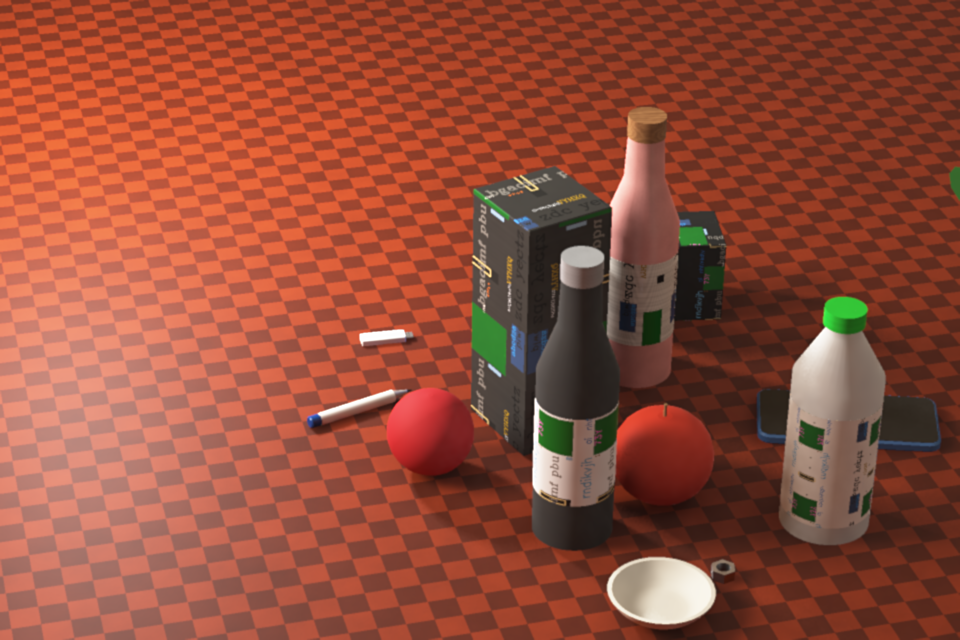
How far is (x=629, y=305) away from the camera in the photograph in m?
1.903

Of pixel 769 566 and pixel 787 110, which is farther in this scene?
pixel 787 110

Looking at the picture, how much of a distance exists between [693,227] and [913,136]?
40.8cm

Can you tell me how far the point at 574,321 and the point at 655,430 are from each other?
14.2 centimetres

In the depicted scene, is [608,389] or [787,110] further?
[787,110]

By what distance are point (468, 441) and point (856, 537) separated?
29.8cm

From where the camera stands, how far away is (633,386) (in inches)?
76.44

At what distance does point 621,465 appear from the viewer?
1.778 meters

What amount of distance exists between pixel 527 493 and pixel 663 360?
195 millimetres

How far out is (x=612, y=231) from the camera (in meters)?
1.881

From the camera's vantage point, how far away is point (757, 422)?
189.2cm

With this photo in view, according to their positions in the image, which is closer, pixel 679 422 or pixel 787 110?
pixel 679 422

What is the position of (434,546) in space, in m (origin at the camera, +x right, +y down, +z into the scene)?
(-0.033, 0.166, 1.756)

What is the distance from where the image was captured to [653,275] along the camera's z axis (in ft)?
6.197

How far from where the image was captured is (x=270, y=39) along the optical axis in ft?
8.227

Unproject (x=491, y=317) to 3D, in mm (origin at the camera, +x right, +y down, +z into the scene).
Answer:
(9, -2, 1839)

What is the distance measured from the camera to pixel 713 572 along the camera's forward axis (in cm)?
172.1
